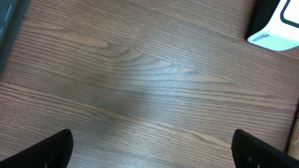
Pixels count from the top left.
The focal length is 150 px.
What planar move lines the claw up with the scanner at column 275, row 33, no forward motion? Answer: Adjust 22.6 centimeters to the right and 3.7 centimeters up.
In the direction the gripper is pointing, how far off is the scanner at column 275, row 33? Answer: About 21.2 centimeters.
